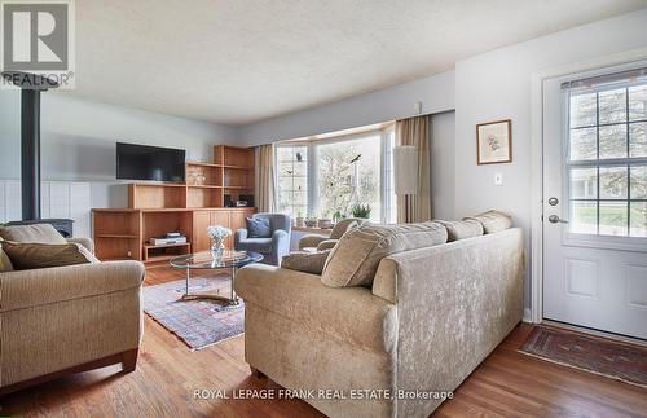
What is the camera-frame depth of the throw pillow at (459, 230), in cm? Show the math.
Opposite edges: (434, 221), (483, 233)
True span across the view ~ 30.6 cm
Span in pixels = sqrt((483 - 434)**2 + (233 - 221)**2) = 50 px
Focal length ~ 320 px
Depth = focal length * true span / span in pixels = 320 * 30.6 / 50 = 195.8 cm
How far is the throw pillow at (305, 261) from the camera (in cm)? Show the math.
Opposite edges: (280, 265), (325, 261)
True span across the view ~ 22.8 cm
Span in pixels = sqrt((325 - 280)**2 + (265 - 261)**2) = 45 px
Depth = focal length * true span / span in pixels = 320 * 22.8 / 45 = 162.1 cm
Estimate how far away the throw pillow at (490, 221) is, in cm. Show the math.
Opposite edges: (463, 219), (512, 226)
True span across the view ~ 38.2 cm
Span in pixels = sqrt((512 - 463)**2 + (226 - 219)**2) = 49 px
Depth = focal length * true span / span in pixels = 320 * 38.2 / 49 = 249.5 cm
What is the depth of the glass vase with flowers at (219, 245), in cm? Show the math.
Opposite edges: (226, 227), (213, 263)
True span across the view ~ 40.1 cm
Span in pixels = sqrt((226 - 213)**2 + (263 - 227)**2) = 38 px
Depth = focal length * true span / span in pixels = 320 * 40.1 / 38 = 337.7 cm
